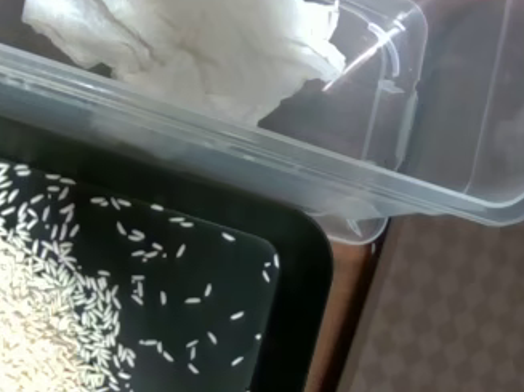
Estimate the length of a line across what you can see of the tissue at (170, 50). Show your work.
True size: about 12.8 cm
Edge pixels: (63, 50), (337, 50)
Size in the image = 337 - 63 = 274 px
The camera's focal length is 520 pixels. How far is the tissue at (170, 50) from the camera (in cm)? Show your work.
Distance from the camera = focal length * true size / size in the image = 520 * 12.8 / 274 = 24.3 cm
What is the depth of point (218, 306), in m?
0.26
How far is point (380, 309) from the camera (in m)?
0.28
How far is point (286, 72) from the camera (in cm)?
24.5
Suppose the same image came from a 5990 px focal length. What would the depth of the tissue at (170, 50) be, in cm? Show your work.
Distance from the camera = focal length * true size / size in the image = 5990 * 12.8 / 274 = 279.8 cm
